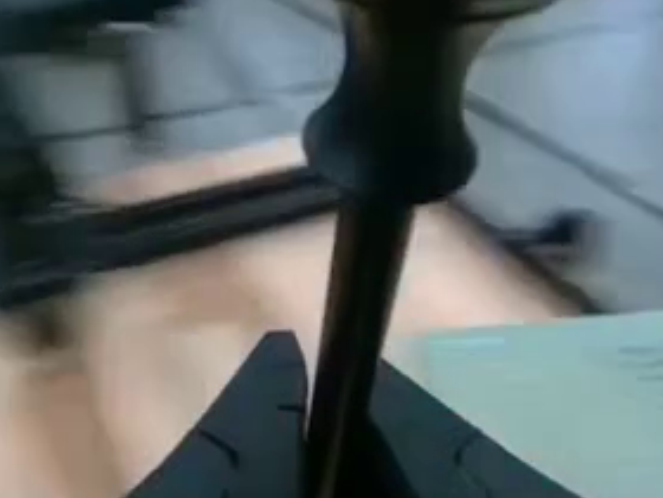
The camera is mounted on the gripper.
Prompt: Checking: how far is the surface at <434, 458> from my camera right now in inches? Leave out the unit.
Response: 2.8

Prompt: What's the distance to the surface at <654, 167> from the camera position in inches? Leave out the unit.
Response: 105.6

Prompt: Tell me the distance between the camera and the surface at <84, 202>. [inches] Leave out the unit.
Response: 28.6

Prompt: Report the depth difference of the surface at <588, 15> with respect to the surface at <48, 416>. [inches] Leave out the unit.
Response: 139.8

Prompt: How far away from the viewer does the surface at <451, 224> sit in inches? Leave out the unit.
Response: 28.0

Prompt: what is distance of the surface at <88, 487> to the camera
[inches] Leave out the unit.
Response: 17.9

